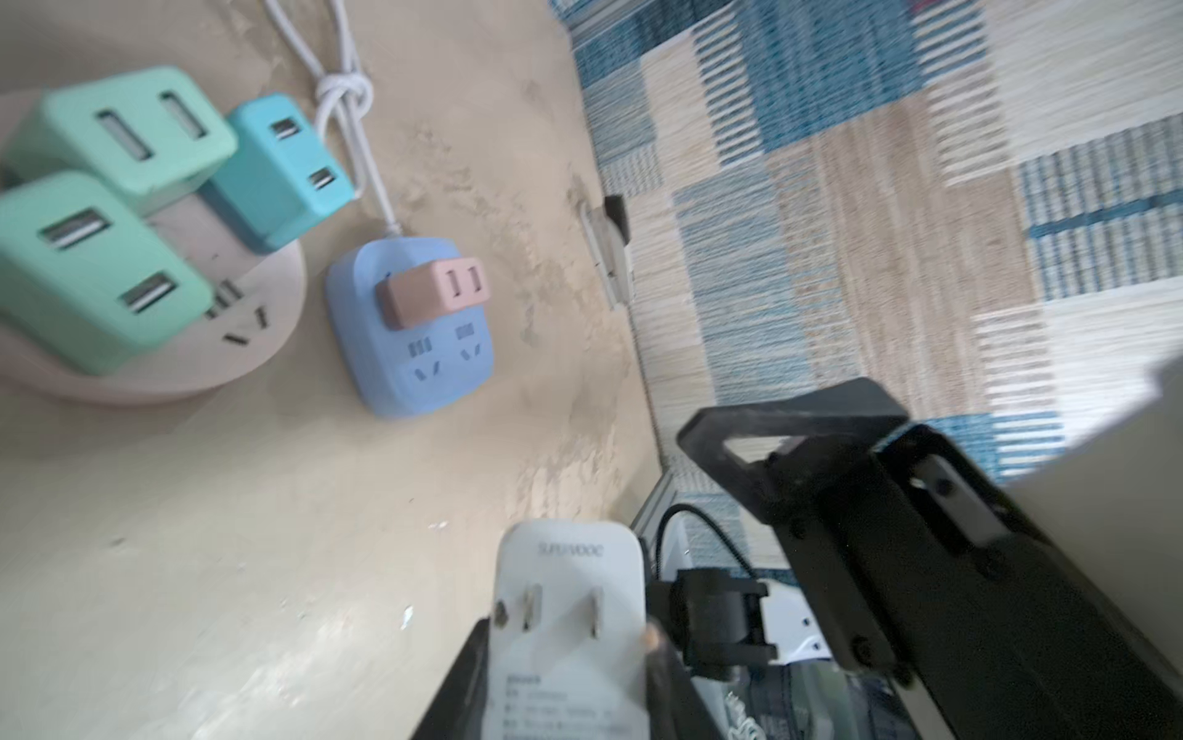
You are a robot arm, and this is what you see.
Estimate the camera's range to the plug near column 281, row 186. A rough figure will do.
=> approx. 15 centimetres
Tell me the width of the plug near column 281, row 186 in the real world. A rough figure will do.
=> approx. 5 centimetres
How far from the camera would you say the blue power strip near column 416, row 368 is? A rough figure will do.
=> approx. 24 centimetres
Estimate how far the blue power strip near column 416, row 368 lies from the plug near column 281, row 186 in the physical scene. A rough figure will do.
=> approx. 11 centimetres
